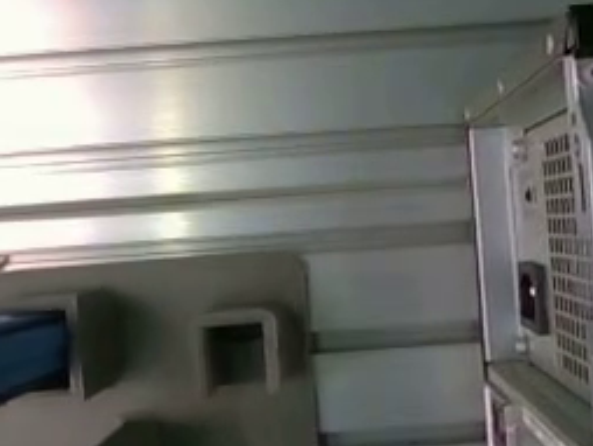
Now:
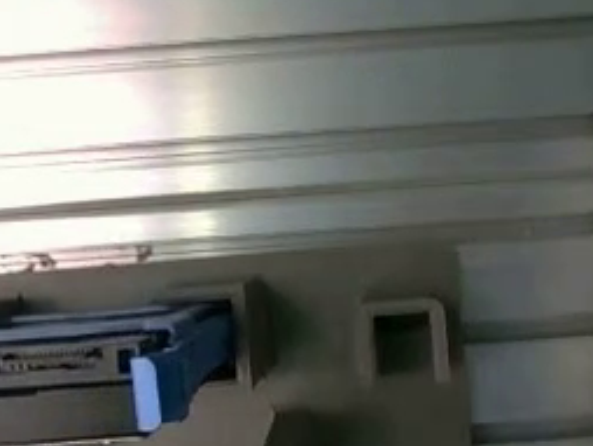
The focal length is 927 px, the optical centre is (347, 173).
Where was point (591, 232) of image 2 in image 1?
[450, 241]
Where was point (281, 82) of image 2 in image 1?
[135, 93]
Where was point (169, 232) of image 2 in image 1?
[23, 242]
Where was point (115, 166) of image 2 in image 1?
out of view
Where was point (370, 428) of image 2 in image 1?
[218, 437]
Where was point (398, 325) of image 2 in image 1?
[238, 335]
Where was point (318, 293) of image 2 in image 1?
[168, 302]
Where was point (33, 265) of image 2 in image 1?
out of view
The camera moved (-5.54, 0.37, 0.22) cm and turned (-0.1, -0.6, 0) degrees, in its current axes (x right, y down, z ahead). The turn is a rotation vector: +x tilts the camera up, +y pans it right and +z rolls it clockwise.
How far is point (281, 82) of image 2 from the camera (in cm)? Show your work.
Same point in image 1: (135, 93)
Lens distortion: small
Without the rotation = (135, 93) rotated by (0.1, 0.6, 0) degrees = (145, 92)
Parallax in x = 145 - 281 = -136 px
Pixels from centre = 145 - 347 = -202 px
Depth = (focal length * move right - pixels from centre * move ahead) / parallax = (927 * (-5.54) - (-202) * 0.22) / (-136) = (-5135.58 - (-44.44)) / (-136) = -5091.14 / (-136) = 37.4 cm
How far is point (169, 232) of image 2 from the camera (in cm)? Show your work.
Same point in image 1: (23, 242)
Lens distortion: small
Without the rotation = (23, 242) rotated by (0.1, 0.6, 0) degrees = (34, 240)
Parallax in x = 34 - 169 = -135 px
Pixels from centre = 34 - 347 = -313 px
Depth = (focal length * move right - pixels from centre * move ahead) / parallax = (927 * (-5.54) - (-313) * 0.22) / (-135) = (-5135.58 - (-68.86)) / (-135) = -5066.72 / (-135) = 37.5 cm
